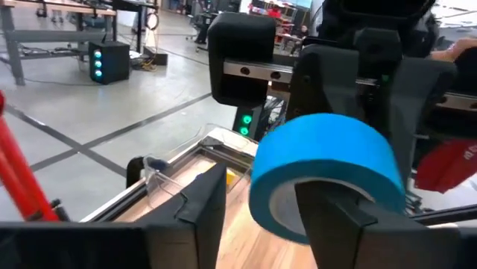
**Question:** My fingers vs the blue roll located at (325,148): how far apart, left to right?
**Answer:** right by 18 mm

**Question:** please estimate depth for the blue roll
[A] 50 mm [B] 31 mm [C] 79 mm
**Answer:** [C] 79 mm

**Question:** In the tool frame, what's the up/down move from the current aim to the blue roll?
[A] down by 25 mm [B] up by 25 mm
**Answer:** [B] up by 25 mm

